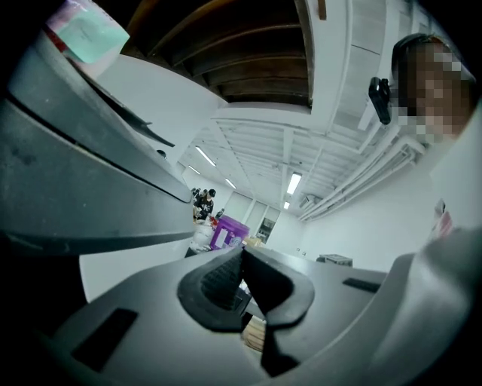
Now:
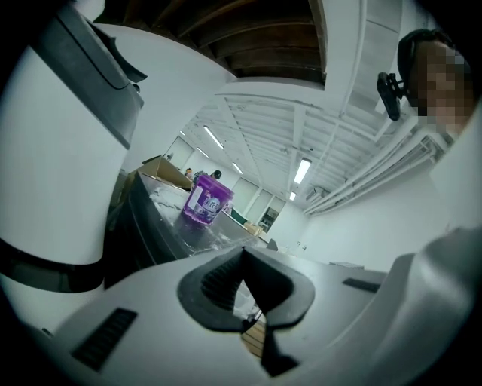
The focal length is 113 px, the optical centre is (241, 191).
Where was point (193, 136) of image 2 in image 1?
[184, 155]
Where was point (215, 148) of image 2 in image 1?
[207, 165]
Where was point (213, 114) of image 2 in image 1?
[204, 135]
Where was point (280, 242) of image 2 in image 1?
[280, 251]
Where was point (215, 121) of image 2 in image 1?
[206, 141]
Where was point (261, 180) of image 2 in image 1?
[255, 192]
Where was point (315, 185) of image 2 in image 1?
[307, 193]
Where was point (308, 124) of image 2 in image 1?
[296, 141]
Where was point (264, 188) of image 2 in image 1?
[258, 199]
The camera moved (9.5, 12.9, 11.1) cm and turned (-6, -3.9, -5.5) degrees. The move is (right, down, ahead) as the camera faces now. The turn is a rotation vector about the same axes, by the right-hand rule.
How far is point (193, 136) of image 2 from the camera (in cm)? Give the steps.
Same point in image 1: (184, 155)
Lens distortion: too large to triangulate
Depth by eye ≈ 421.0 cm
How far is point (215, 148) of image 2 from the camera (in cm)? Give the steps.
Same point in image 1: (207, 165)
Lens distortion: small
Without the rotation = (207, 165) rotated by (6, 3.9, 5.5) degrees = (218, 150)
Shift in x = 218 − 215 = 3 px, too small to triangulate
Depth by eye ≈ 453.7 cm
